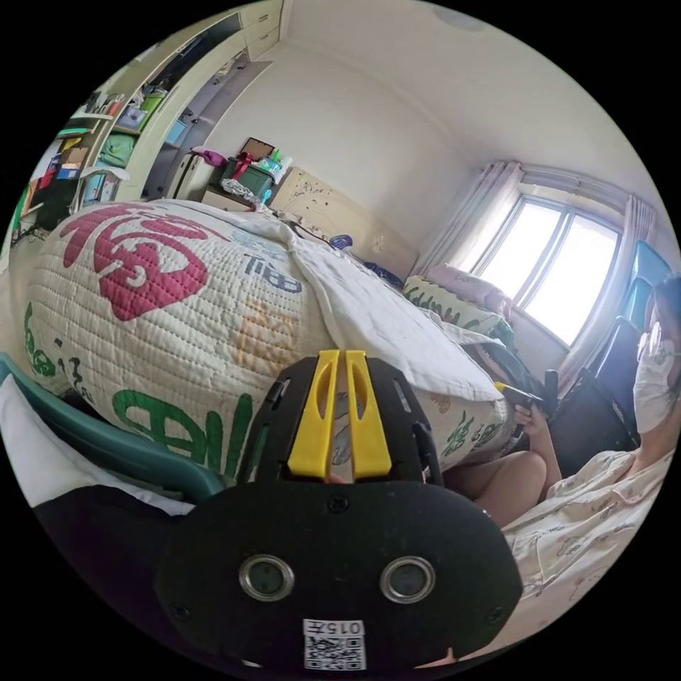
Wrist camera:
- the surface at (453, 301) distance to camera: 66.8 in
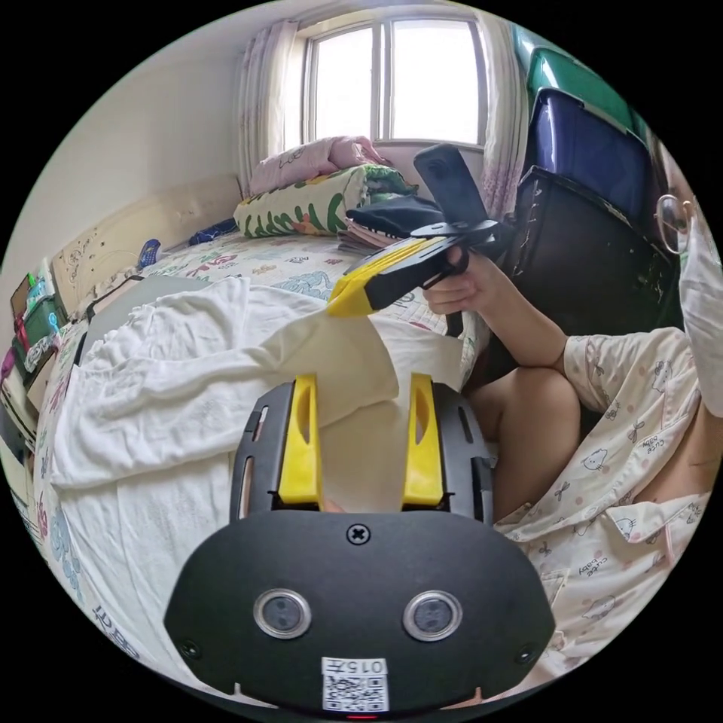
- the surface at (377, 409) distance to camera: 10.0 in
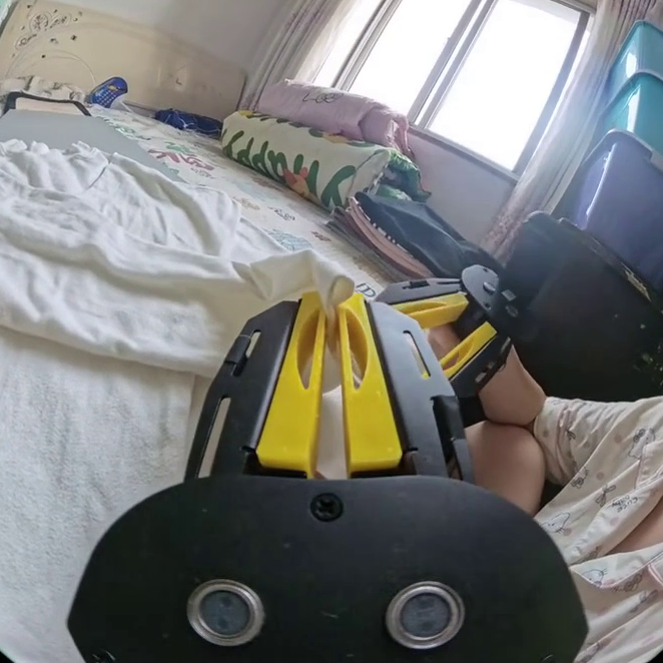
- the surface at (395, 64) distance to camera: 69.5 in
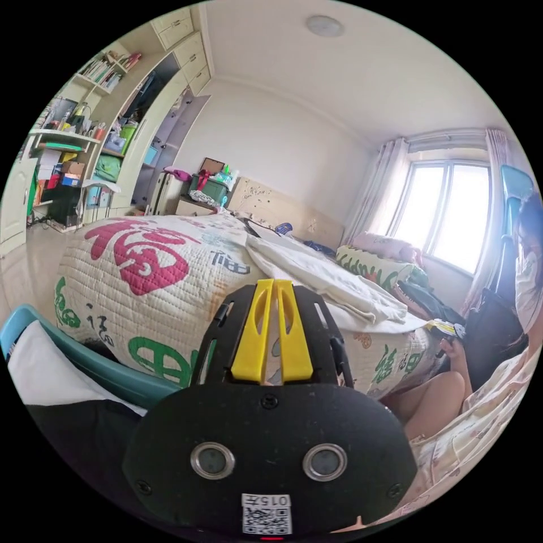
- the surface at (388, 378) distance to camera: 20.4 in
